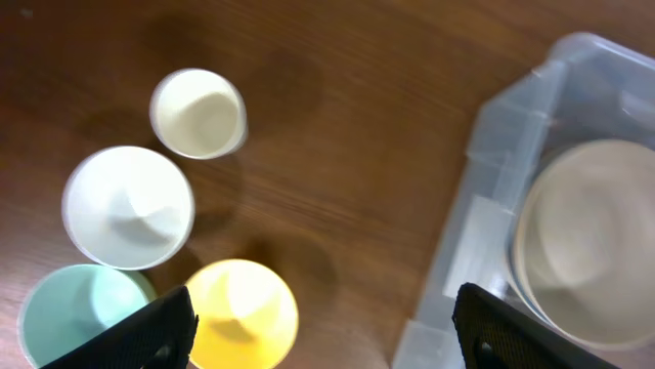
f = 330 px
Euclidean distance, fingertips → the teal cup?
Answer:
38.5 centimeters
